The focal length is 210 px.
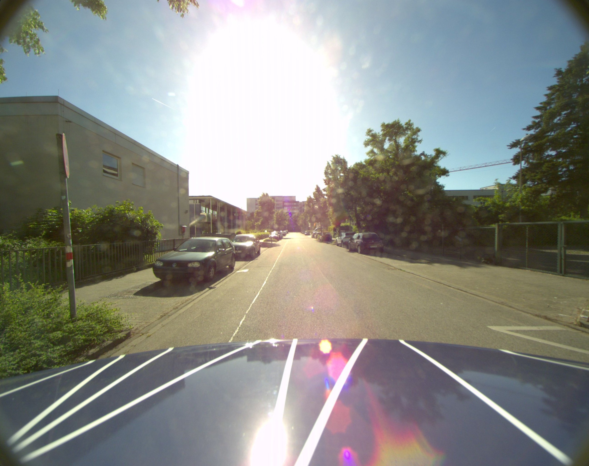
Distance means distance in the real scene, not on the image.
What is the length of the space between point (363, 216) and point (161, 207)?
21.0m

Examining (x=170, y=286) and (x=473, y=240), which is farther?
(x=473, y=240)

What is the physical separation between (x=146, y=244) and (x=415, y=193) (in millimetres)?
21124

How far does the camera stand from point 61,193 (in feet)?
33.6

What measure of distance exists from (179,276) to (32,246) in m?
4.99

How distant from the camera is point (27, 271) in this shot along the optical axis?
19.7 ft

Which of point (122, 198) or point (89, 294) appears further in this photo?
point (122, 198)

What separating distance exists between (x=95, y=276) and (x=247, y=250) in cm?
698

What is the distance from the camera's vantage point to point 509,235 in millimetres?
19531

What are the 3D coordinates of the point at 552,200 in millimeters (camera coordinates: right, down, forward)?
(33030, -4458, 26542)

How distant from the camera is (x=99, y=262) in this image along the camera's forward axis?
26.0ft

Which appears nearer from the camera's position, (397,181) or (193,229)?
(397,181)

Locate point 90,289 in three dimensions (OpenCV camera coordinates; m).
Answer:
(-6.29, 1.64, 6.33)

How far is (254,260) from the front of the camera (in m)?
12.8

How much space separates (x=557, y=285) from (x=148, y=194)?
22.4 meters

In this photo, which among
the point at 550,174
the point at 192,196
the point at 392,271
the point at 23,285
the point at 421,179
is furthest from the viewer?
the point at 192,196

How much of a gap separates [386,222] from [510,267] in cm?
1076

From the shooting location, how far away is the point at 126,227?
861 centimetres

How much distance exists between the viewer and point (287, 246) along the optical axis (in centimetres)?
2268

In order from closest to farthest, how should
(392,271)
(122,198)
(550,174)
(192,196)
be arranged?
1. (392,271)
2. (122,198)
3. (550,174)
4. (192,196)

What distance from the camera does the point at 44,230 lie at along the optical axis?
8.22 m

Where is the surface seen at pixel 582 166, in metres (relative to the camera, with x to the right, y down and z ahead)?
(29.35, -7.03, 21.18)

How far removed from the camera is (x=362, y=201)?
2129 centimetres
